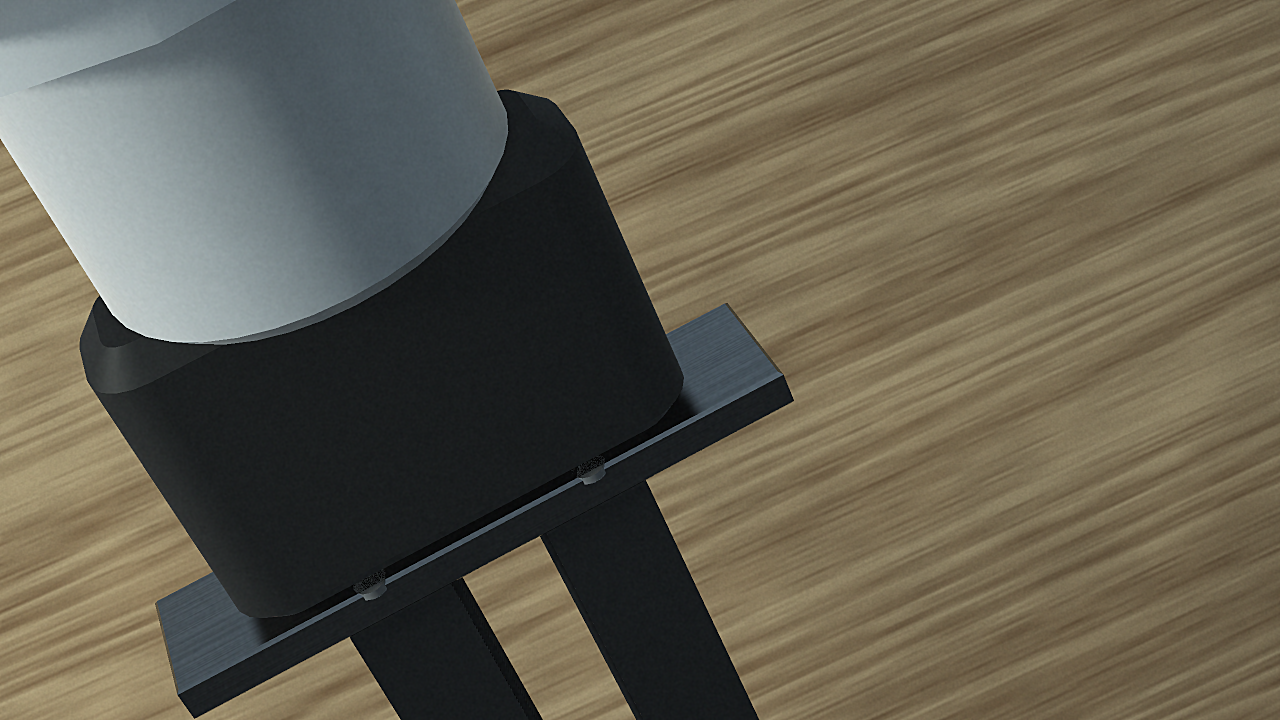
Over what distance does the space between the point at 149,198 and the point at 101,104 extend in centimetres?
1.3

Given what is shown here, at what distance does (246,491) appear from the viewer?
0.275 metres

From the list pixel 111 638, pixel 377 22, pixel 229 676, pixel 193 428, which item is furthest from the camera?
pixel 111 638

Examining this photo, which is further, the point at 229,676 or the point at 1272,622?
the point at 1272,622

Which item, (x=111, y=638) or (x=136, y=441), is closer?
(x=136, y=441)

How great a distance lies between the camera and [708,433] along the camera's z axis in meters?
0.297

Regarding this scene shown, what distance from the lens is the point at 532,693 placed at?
636 millimetres

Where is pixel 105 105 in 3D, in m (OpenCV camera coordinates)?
(-0.058, -0.028, 0.231)

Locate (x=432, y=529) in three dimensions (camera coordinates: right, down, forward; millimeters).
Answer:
(-28, 23, 288)

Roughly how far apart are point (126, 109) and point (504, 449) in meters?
0.077

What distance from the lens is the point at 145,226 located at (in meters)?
0.241

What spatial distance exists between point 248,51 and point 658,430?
3.58 inches

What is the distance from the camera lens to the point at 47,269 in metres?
0.673

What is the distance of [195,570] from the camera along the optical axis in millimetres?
646

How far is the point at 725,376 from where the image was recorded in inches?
11.81

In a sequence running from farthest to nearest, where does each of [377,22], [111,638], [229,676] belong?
1. [111,638]
2. [229,676]
3. [377,22]

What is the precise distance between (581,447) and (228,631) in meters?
0.056

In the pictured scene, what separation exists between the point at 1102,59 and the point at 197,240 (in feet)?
1.652

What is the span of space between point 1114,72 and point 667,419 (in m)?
0.437

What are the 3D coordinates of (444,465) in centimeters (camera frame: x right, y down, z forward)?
(-2.6, 1.4, 28.4)

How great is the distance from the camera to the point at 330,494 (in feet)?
0.919

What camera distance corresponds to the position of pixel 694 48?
695 mm

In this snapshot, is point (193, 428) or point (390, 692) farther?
point (390, 692)
